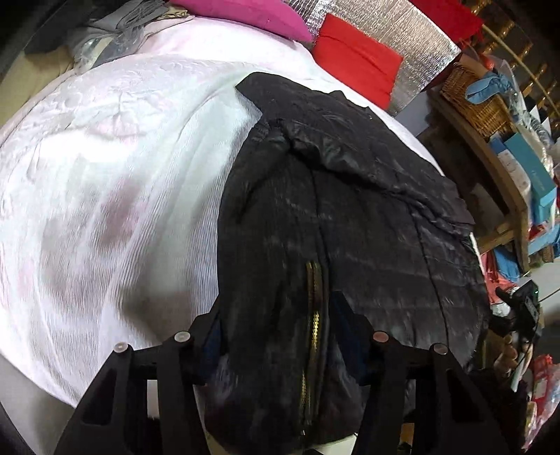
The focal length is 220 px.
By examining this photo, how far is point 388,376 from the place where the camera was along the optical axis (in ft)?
0.17

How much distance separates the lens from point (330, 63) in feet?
1.85

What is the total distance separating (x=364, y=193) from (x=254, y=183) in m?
0.14

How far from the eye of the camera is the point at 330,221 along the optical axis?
0.647 ft

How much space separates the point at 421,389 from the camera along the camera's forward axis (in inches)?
2.16

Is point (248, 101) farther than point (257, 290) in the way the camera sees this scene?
Yes

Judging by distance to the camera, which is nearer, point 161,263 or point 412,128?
point 161,263

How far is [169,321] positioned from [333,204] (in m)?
0.18

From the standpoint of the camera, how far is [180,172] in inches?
6.84

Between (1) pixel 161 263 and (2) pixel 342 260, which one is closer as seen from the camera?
(1) pixel 161 263

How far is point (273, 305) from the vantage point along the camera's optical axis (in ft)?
0.47

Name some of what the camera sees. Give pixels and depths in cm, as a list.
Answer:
- bed [123,158]: 15.9 cm
- black jacket [350,217]: 21.1 cm

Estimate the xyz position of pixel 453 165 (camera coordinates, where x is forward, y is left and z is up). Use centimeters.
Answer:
(81.5, -93.9, 40.2)

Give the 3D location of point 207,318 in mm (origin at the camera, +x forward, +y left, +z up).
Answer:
(96, 35, -38)

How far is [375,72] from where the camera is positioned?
23.69 inches

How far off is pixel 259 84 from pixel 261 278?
253 millimetres

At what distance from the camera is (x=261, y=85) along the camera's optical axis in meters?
0.23
